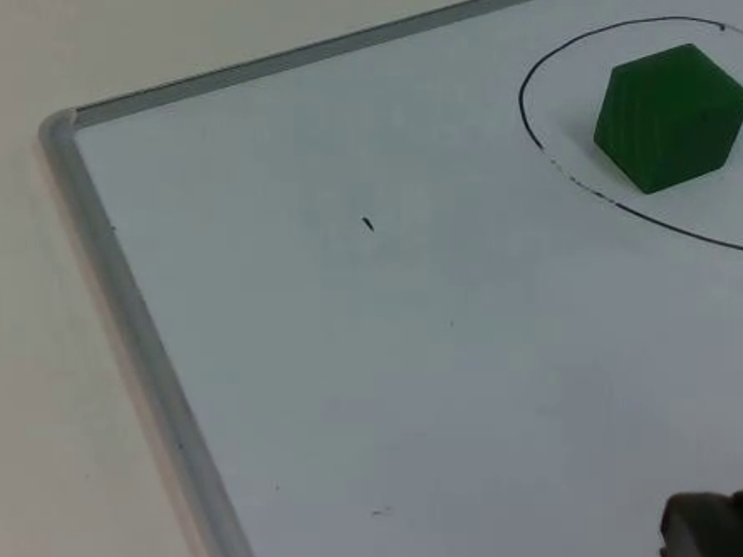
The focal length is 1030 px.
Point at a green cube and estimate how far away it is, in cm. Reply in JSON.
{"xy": [673, 113], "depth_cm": 50.2}
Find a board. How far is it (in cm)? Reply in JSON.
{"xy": [441, 359], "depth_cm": 46.7}
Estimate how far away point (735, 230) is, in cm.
52.1
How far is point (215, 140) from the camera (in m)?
0.57
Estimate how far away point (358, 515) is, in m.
0.41
